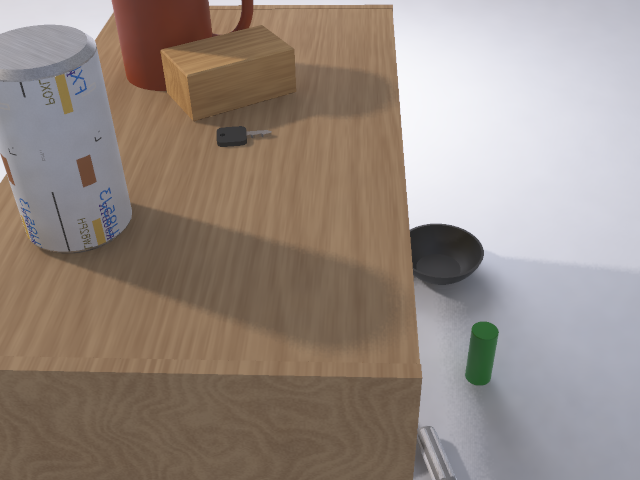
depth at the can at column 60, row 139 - 41.6 centimeters
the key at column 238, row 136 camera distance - 56.6 centimeters
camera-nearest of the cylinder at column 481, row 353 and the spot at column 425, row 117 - The cylinder at column 481, row 353
